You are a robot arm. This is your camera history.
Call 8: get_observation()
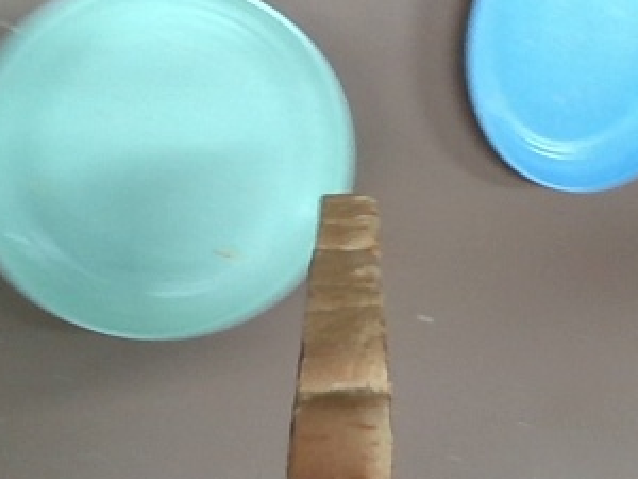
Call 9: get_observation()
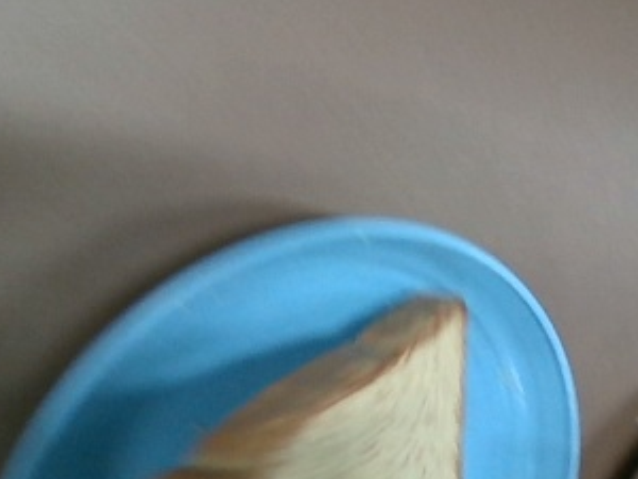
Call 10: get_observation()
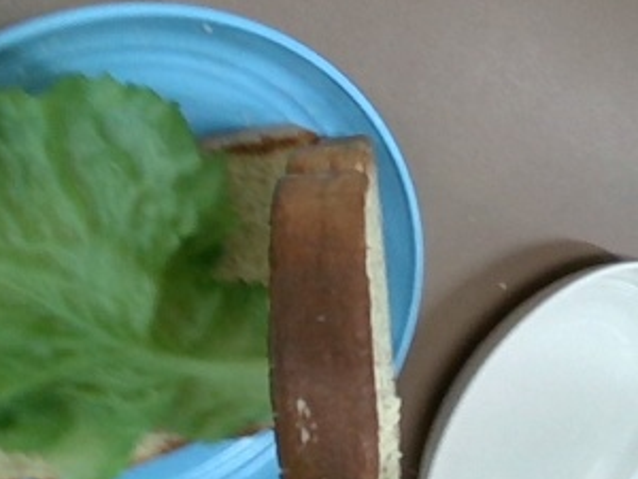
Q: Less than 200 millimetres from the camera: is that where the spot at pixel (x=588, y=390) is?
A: no
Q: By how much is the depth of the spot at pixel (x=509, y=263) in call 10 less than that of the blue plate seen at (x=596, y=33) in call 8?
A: 151 millimetres
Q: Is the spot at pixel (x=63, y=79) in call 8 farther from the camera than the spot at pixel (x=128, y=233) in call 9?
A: yes
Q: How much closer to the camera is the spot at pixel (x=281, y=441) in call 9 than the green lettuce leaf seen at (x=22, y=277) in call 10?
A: 58 millimetres
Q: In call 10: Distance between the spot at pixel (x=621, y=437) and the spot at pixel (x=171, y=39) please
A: about 337 millimetres
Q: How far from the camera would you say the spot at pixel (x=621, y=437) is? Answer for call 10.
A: about 448 millimetres
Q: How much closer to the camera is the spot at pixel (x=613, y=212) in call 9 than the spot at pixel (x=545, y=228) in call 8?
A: 258 millimetres
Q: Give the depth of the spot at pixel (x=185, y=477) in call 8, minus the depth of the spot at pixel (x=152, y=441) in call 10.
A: 263 millimetres
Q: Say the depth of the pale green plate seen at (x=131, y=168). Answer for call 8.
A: about 457 millimetres
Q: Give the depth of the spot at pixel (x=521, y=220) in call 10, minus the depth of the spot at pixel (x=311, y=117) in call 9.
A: 118 millimetres
